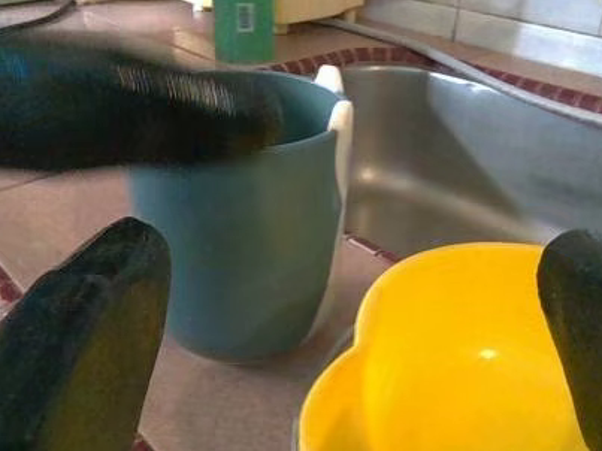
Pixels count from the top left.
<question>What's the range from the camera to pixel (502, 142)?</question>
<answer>59.1 centimeters</answer>
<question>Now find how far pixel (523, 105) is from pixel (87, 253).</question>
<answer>54.5 centimeters</answer>
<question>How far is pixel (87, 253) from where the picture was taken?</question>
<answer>8.5 centimeters</answer>
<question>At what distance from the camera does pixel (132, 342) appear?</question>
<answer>8.2 centimeters</answer>
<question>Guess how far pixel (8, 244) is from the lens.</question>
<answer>31.0 centimeters</answer>
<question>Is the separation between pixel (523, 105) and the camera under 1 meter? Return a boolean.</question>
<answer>True</answer>
